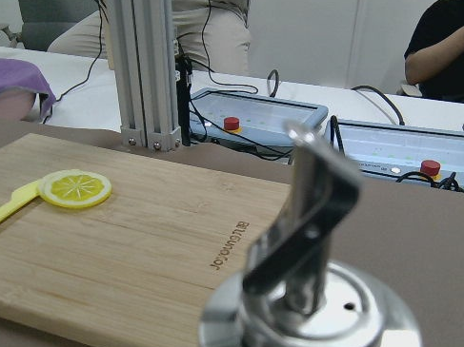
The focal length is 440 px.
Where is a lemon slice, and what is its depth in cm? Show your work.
Position in the image: (63, 188)
Edges: (39, 188), (110, 188)
Apparent size = 110 - 39 = 71 px
Physical size: about 6.2 cm
Depth = focal length * physical size / apparent size = 440 * 6.2 / 71 = 38.4 cm
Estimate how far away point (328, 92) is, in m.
1.102
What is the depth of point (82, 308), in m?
0.299
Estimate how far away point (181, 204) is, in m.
0.414
